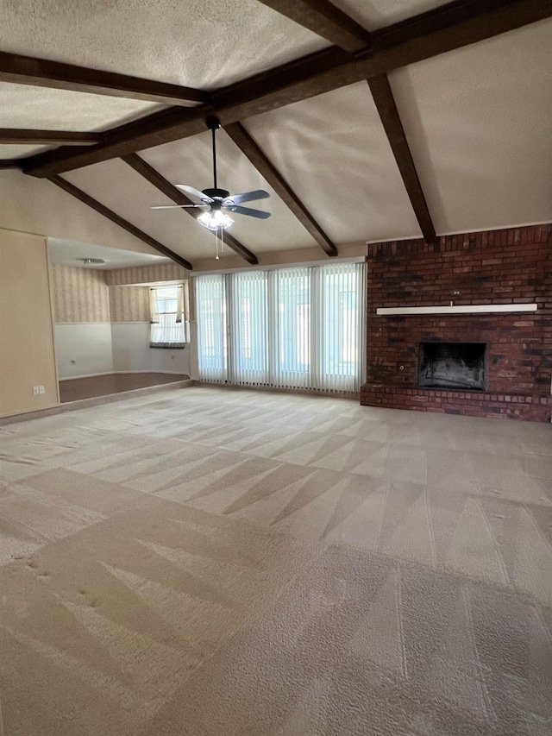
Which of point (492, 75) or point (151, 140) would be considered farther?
point (151, 140)

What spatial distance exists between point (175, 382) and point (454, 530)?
268 inches

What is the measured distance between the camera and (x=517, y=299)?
546cm

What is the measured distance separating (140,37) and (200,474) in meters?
3.49

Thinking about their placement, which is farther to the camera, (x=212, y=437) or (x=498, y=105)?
(x=212, y=437)

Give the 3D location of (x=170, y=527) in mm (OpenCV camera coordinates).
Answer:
(-729, 1100, 2732)

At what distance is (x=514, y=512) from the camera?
290 cm

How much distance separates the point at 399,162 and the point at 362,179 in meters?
0.72

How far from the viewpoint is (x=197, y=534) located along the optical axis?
2.64 m

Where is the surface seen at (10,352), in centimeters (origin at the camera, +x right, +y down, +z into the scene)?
(-374, -22, 559)

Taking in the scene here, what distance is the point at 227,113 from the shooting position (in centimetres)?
403

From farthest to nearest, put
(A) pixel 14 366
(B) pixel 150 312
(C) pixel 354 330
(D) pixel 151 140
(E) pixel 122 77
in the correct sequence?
(B) pixel 150 312
(C) pixel 354 330
(A) pixel 14 366
(D) pixel 151 140
(E) pixel 122 77

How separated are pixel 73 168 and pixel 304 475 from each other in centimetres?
517

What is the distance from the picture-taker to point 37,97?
3463 millimetres

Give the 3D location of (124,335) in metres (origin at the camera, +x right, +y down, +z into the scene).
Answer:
(-3.91, -0.85, 10.23)

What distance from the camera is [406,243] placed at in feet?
20.3

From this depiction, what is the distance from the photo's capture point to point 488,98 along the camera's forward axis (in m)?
3.62

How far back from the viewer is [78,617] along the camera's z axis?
1924 millimetres

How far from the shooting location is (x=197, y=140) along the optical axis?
4.85m

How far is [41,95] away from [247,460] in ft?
12.3

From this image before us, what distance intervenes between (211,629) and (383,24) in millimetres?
4240

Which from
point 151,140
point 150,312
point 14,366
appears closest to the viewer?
point 151,140

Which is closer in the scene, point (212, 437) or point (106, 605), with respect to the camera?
point (106, 605)
